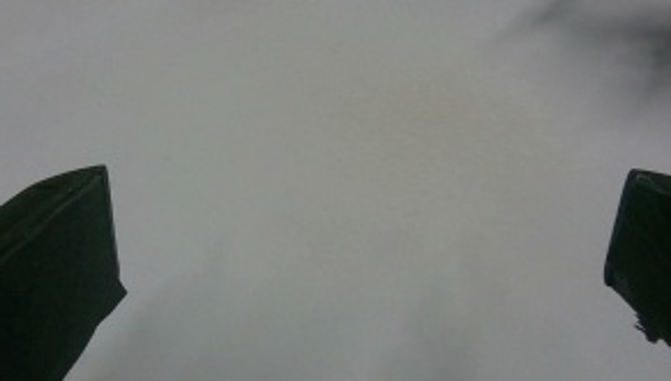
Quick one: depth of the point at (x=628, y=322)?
0.201 m
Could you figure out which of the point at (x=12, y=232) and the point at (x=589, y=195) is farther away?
The point at (x=589, y=195)
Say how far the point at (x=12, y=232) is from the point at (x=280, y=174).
0.180 m
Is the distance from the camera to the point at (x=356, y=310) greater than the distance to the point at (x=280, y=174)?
No
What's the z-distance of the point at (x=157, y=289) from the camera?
0.194 m
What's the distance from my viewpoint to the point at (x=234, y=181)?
0.238 m
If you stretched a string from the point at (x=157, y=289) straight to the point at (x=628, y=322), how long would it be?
0.184 m
